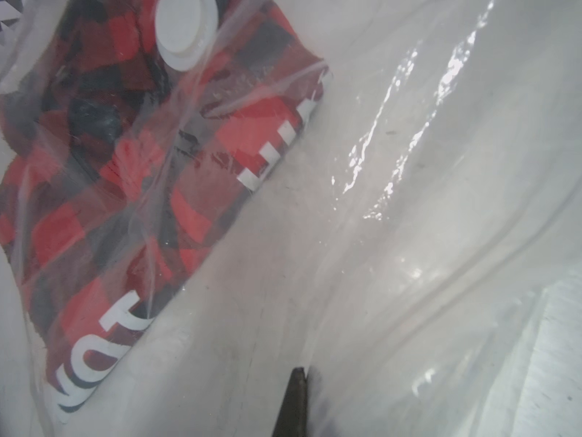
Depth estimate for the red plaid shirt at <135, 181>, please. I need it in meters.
0.174
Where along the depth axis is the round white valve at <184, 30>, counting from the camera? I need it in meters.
0.164
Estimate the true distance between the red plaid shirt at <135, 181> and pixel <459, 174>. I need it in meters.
0.205
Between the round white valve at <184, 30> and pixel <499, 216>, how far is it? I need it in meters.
0.211
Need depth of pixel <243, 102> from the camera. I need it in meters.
0.139
